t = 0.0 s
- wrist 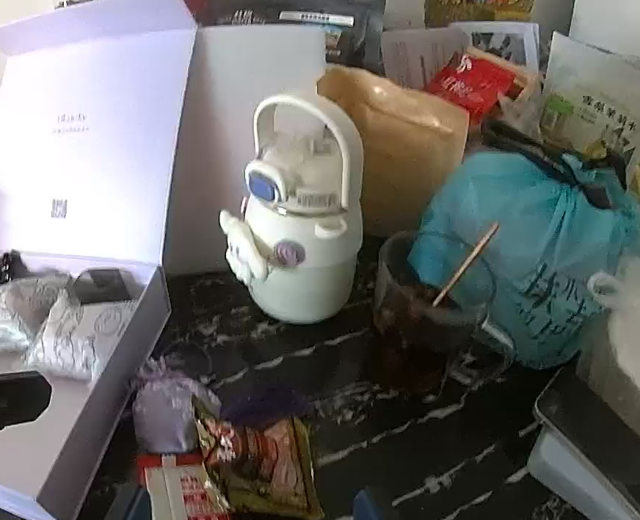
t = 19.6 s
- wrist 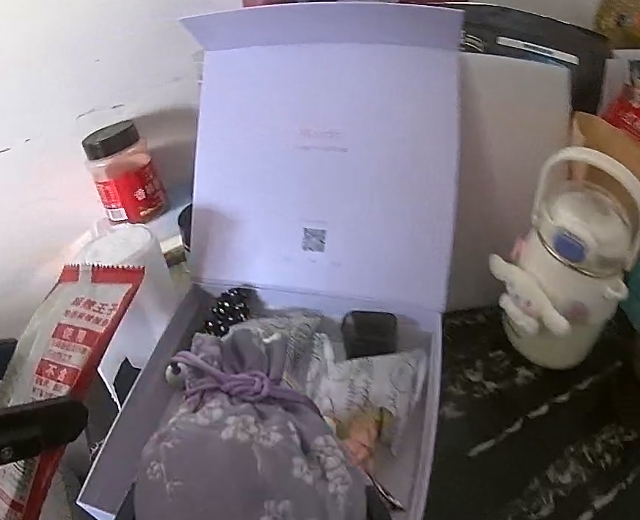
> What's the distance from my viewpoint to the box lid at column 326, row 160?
0.374 meters.
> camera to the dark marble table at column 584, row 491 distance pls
0.290 meters.
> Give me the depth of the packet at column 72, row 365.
0.150 meters.
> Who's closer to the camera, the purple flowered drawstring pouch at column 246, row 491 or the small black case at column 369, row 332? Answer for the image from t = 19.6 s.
The purple flowered drawstring pouch.
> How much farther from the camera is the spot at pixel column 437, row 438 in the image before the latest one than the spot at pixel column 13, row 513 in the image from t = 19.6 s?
0.217 meters.
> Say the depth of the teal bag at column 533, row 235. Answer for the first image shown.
0.327 meters.
